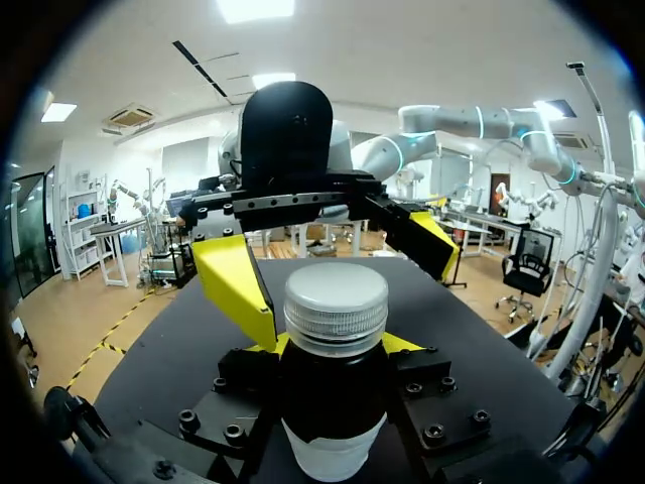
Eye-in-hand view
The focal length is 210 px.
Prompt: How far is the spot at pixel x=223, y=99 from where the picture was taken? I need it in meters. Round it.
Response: 2.67

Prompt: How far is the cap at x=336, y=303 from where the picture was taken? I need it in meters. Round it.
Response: 0.07

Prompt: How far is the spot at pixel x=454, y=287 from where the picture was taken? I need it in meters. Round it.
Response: 2.17

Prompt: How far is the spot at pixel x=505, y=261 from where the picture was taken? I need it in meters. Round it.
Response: 1.63

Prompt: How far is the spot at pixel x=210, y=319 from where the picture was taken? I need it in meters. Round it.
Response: 0.36

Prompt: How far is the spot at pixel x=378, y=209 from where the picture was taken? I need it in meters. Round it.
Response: 0.14

